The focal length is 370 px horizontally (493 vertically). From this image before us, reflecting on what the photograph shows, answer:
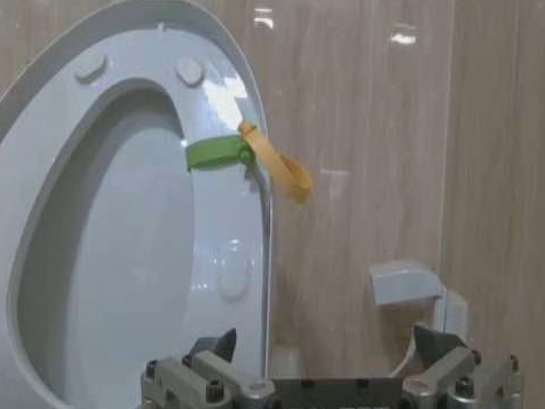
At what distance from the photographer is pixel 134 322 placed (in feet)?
1.522

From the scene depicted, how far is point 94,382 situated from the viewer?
1.497 feet

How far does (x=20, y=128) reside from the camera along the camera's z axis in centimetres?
50.1

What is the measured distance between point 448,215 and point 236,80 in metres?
0.436

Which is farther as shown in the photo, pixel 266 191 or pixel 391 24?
pixel 391 24

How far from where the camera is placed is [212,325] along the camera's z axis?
36.0cm

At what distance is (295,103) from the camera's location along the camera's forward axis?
72.0cm

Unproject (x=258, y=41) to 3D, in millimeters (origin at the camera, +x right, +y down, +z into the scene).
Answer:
(-26, -238, 743)

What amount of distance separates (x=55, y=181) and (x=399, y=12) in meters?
0.617

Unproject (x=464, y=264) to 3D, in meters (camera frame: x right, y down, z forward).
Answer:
(0.334, 0.077, 0.608)

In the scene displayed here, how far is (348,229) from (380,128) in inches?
6.19

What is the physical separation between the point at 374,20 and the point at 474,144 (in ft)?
0.863

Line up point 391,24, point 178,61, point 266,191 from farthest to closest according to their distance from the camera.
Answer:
point 391,24 > point 178,61 > point 266,191

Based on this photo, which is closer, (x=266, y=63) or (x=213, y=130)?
(x=213, y=130)

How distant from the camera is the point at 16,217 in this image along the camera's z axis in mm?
453

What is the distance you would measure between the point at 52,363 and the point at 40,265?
0.090 meters

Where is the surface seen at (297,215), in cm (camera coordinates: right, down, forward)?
(4.8, 1.7, 70.5)

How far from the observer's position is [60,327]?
0.471 m

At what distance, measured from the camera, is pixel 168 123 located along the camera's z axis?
1.624ft

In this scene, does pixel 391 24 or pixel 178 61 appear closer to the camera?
pixel 178 61

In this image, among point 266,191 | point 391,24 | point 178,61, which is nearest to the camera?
point 266,191

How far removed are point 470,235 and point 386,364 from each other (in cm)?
23.0

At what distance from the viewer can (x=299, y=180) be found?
382 millimetres
